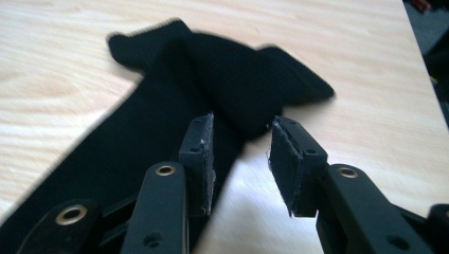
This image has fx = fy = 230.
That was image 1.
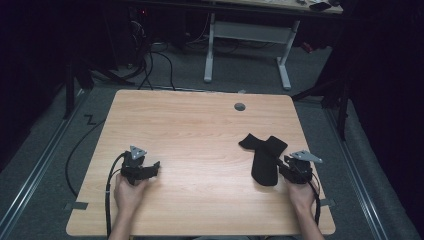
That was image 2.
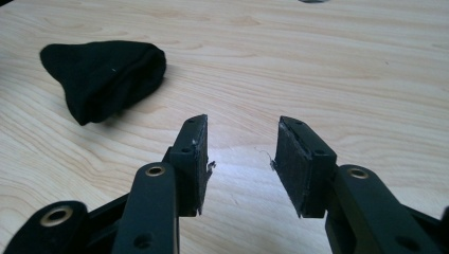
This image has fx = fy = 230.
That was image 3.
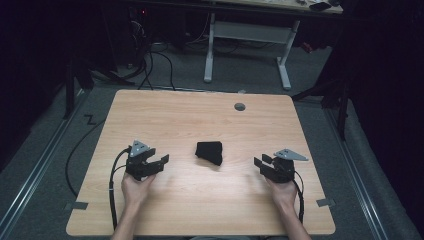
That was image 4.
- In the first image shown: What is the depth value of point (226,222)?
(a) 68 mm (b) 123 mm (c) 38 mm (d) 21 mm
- b
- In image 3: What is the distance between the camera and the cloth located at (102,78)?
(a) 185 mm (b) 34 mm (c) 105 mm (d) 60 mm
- a
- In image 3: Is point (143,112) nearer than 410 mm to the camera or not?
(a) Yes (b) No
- a
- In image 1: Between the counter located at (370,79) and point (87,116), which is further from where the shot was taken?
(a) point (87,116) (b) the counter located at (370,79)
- b
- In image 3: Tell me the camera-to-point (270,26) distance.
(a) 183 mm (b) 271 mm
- b
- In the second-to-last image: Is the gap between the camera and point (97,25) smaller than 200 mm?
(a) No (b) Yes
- a
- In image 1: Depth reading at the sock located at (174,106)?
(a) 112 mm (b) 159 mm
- b
